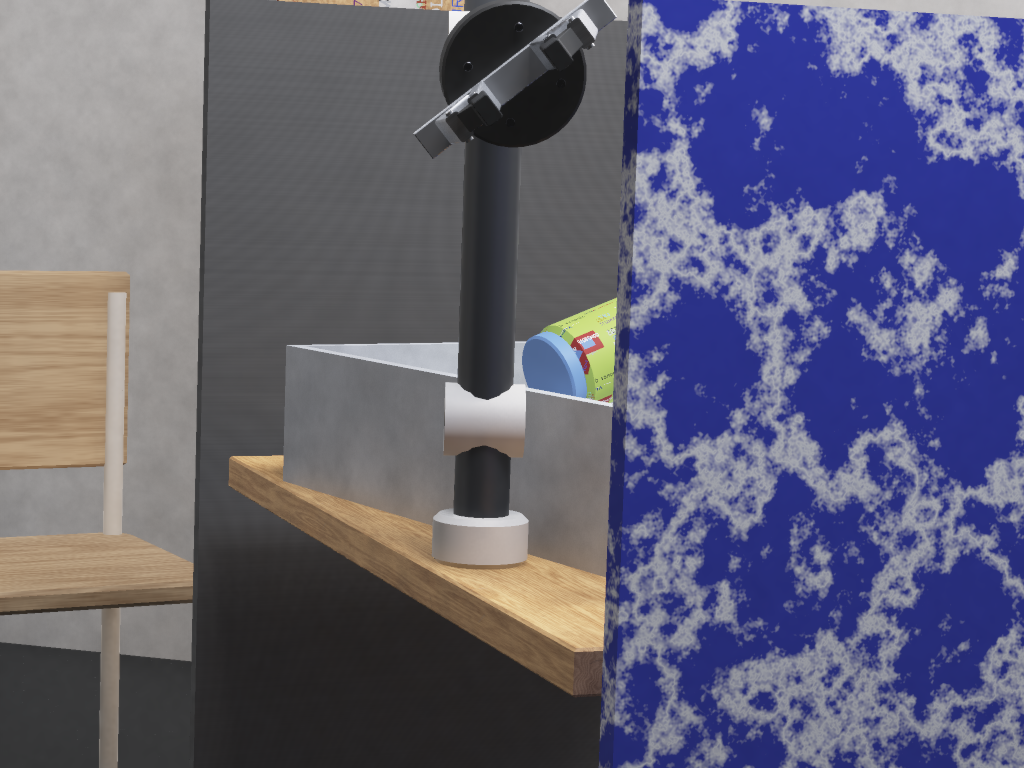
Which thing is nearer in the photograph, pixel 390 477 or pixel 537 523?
pixel 537 523

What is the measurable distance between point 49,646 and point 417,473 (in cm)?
311.8

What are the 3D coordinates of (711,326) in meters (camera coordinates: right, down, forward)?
(0.111, -0.032, 1.296)

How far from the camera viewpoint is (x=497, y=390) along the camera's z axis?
1.639 metres

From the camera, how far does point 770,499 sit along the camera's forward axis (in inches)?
51.99

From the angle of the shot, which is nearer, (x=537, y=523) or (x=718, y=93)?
(x=718, y=93)

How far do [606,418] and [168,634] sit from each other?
3.229 metres

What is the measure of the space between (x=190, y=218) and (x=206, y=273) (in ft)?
7.916

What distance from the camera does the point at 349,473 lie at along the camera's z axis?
1940 mm

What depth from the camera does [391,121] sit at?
90.60 inches

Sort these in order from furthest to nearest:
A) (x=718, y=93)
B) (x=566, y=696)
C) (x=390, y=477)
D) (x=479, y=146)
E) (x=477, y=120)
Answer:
(x=566, y=696)
(x=390, y=477)
(x=479, y=146)
(x=718, y=93)
(x=477, y=120)

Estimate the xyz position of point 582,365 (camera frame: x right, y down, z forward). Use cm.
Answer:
(6.0, -1.6, 196.4)

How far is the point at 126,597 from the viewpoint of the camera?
305.6 cm

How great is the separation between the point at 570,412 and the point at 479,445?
0.232 feet

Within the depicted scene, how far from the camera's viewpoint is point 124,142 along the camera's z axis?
465.6cm

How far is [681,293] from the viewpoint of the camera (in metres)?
1.288

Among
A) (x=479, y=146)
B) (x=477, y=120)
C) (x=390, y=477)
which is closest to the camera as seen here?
(x=477, y=120)

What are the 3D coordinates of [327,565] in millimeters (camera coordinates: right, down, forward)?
(-185, 182, 2325)

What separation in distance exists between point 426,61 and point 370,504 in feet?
1.899

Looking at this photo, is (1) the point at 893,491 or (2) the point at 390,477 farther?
(2) the point at 390,477

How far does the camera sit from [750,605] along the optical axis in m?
1.323

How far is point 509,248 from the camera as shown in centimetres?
163.5

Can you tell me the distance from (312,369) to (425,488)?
0.211 meters
